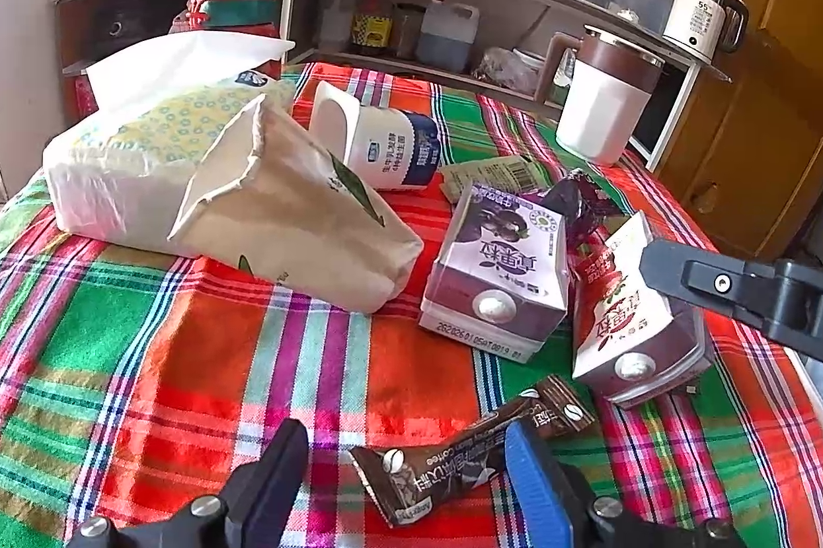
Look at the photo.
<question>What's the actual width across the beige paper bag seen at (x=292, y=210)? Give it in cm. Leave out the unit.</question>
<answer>5</answer>
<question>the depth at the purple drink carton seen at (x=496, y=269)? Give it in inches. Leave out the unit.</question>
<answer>6</answer>
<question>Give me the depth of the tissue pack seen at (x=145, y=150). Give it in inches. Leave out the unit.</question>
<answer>5</answer>
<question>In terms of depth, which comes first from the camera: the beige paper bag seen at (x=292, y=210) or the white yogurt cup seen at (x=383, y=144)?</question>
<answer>beige paper bag</answer>
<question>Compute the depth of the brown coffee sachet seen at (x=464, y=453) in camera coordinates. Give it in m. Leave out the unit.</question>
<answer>0.12</answer>
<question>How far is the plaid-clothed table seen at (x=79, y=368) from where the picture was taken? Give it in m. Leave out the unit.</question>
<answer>0.11</answer>
